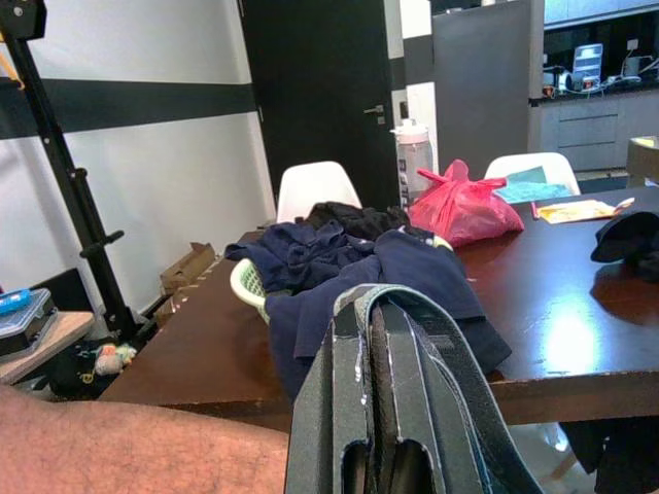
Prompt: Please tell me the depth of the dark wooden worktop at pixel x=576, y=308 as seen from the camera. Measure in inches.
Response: Approximately 21 in.

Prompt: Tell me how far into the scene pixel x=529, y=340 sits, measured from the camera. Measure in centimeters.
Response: Its depth is about 50 cm.

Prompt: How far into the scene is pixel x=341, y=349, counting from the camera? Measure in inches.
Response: The camera is 3 in from pixel x=341, y=349.

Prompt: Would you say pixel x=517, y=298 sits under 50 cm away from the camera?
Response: no

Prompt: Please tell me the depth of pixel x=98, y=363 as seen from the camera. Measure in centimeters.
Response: The camera is 134 cm from pixel x=98, y=363.

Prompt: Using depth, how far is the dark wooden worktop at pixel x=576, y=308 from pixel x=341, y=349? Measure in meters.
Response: approx 0.57 m

